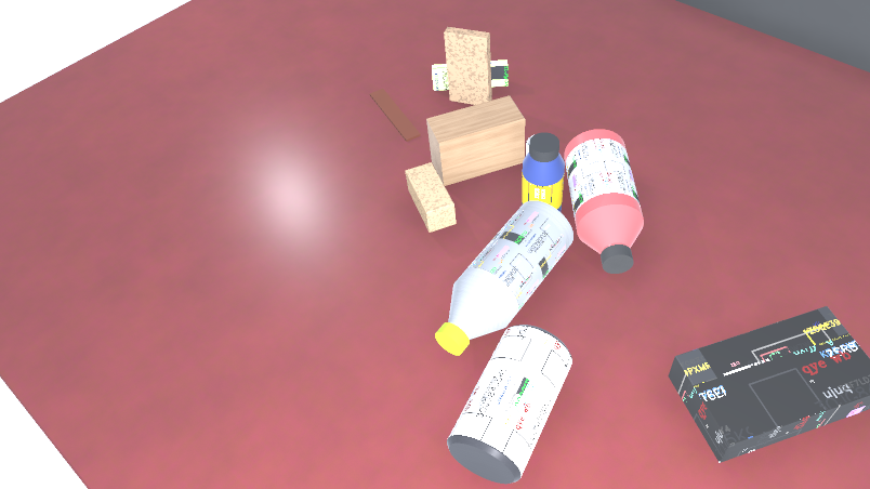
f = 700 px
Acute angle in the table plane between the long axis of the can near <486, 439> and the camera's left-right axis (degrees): 62 deg
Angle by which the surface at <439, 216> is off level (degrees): 90 deg
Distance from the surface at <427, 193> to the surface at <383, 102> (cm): 20.8 cm
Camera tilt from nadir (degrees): 40 deg
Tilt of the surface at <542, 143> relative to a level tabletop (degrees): 0 deg
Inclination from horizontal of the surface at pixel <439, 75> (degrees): 88 deg
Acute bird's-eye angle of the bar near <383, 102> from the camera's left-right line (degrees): 62 deg
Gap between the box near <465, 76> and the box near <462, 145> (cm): 6.5 cm
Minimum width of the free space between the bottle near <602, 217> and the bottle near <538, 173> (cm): 0.7 cm
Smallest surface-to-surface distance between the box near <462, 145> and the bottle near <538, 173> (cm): 5.3 cm
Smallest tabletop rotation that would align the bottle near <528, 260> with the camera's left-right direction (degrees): 53 deg
